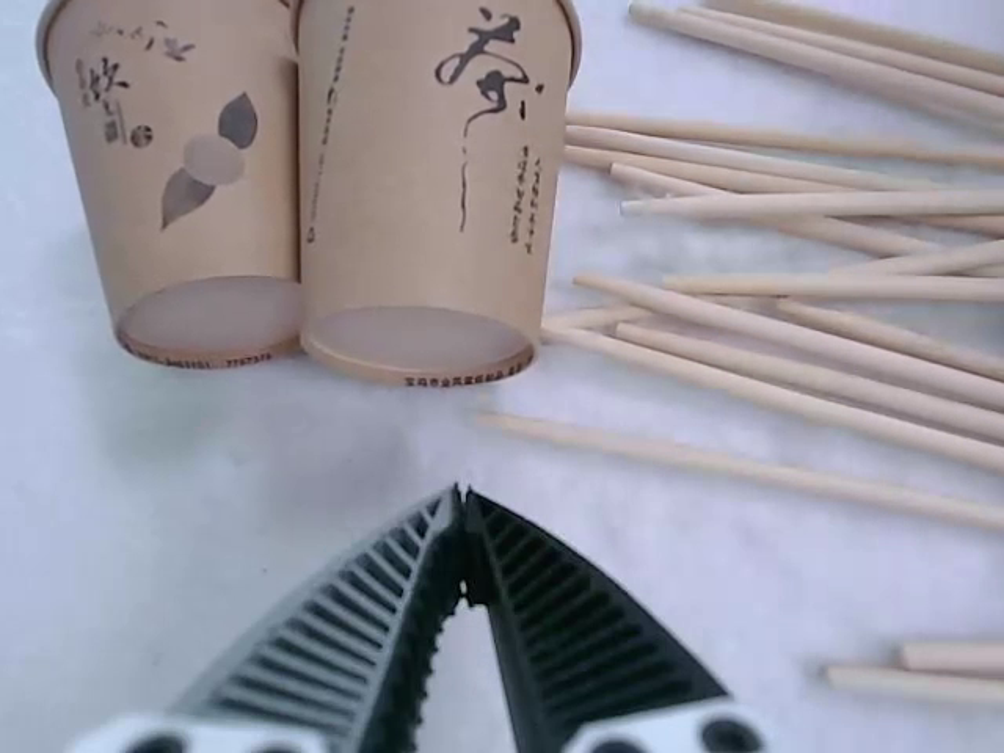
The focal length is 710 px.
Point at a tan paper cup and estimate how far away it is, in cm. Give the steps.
Location: (433, 98)
Endpoints: (301, 193), (554, 193)
Size in the image = 554 - 301 = 253 px
Real size ≈ 5.7 cm
Depth = focal length * real size / size in the image = 710 * 5.7 / 253 = 16.0 cm
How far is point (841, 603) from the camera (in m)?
0.155
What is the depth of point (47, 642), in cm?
18.9
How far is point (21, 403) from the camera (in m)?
0.222
